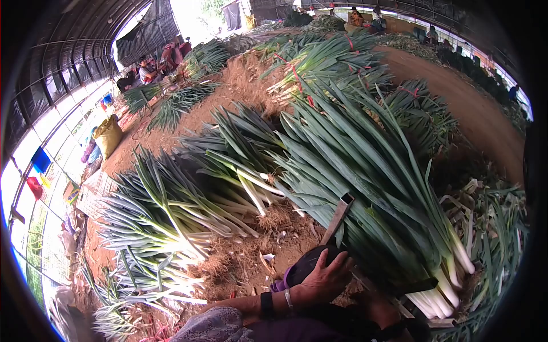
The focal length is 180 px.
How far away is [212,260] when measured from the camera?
0.618 meters

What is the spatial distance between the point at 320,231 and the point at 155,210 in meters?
0.823

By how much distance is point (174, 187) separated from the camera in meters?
0.784

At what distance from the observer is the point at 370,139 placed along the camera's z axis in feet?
1.272

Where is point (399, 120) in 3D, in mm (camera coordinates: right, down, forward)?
(778, -278, 823)

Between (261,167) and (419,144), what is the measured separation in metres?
0.942

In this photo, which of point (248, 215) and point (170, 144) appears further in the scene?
point (170, 144)

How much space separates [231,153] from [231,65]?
185.5cm

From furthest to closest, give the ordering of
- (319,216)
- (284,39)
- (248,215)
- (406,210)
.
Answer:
1. (284,39)
2. (248,215)
3. (319,216)
4. (406,210)

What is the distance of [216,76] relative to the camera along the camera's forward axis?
2.643 metres

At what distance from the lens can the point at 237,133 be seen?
101.5 cm

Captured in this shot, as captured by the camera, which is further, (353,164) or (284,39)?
(284,39)

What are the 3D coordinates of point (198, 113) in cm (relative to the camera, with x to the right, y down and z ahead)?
(-85.3, -63.6, 188.5)

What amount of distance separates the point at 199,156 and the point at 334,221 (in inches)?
33.12

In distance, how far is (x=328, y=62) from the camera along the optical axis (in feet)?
3.505

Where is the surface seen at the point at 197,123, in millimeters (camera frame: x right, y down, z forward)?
(-785, -468, 1732)

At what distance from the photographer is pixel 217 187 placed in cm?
98.9

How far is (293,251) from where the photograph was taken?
0.759 meters

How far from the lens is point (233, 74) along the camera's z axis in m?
2.176

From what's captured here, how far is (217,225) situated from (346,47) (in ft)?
4.727

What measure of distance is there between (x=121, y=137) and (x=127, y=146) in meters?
0.696

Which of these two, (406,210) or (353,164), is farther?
(353,164)

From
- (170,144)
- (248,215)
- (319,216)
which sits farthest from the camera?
(170,144)
